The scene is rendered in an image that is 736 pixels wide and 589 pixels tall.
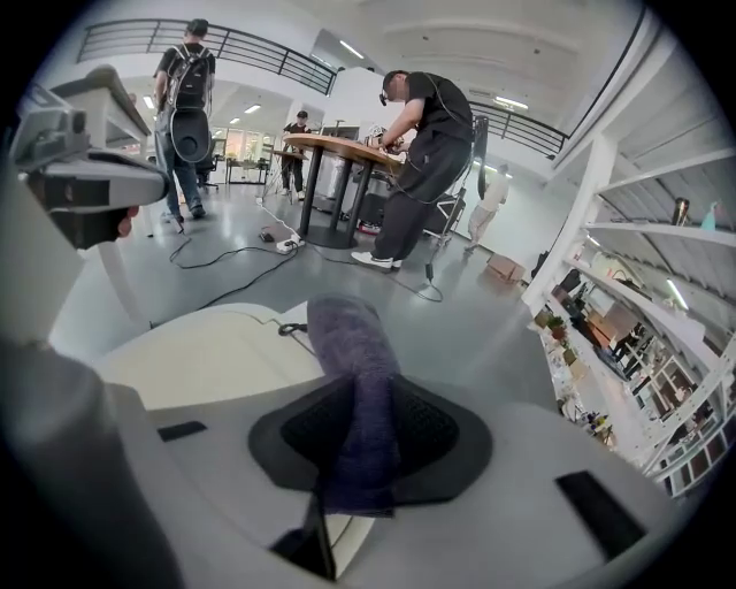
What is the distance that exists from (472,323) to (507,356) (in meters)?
0.30

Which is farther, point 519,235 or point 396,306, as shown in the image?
point 519,235

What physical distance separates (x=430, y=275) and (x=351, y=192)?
138.2 centimetres

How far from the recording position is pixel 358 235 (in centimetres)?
187.7

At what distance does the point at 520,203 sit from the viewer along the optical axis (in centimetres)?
347.5

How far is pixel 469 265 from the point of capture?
2300mm

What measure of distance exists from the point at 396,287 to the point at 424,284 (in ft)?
0.99

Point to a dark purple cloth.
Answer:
[351,345]

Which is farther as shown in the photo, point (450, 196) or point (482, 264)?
point (482, 264)

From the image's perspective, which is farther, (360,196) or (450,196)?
(450,196)

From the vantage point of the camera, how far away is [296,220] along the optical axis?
1.75 metres

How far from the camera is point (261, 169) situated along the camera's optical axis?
3793 millimetres

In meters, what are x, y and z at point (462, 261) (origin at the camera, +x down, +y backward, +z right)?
(-0.394, -2.332, 1.372)

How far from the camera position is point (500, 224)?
3976 mm

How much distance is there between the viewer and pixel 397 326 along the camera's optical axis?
2.718ft

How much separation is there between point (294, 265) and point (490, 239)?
17.219 ft

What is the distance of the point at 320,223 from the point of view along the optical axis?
1853 millimetres

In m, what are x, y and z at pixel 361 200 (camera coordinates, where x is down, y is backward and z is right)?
(-0.700, -1.291, -0.056)
